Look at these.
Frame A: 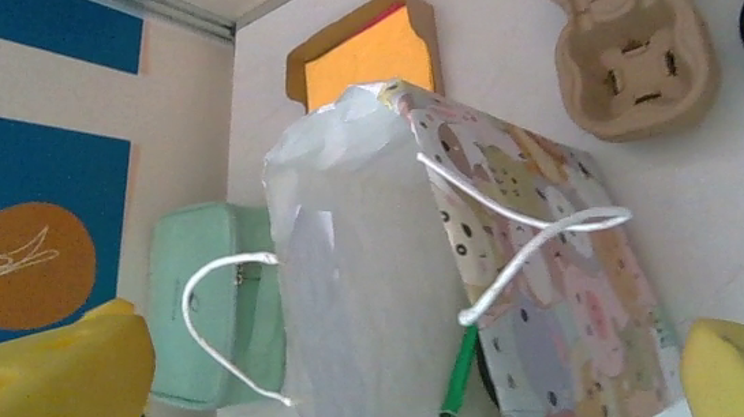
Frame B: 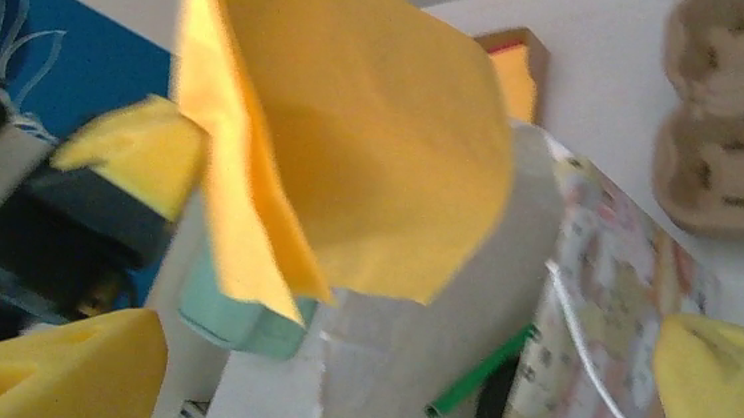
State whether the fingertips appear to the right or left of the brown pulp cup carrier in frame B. left
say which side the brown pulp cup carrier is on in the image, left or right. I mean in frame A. right
